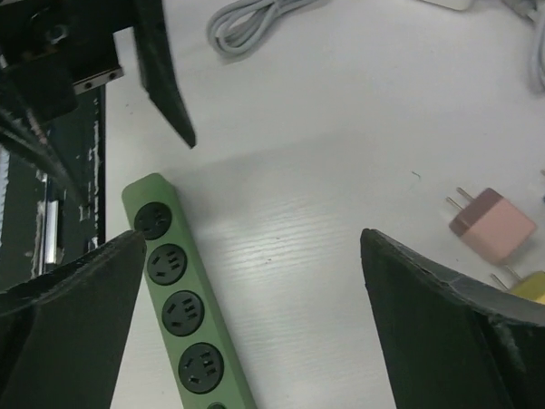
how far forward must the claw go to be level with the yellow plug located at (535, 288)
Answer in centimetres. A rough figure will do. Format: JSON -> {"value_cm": 4}
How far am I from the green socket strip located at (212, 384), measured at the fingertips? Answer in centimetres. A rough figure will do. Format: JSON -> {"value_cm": 19}
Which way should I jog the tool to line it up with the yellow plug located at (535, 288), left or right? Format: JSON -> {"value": "right"}
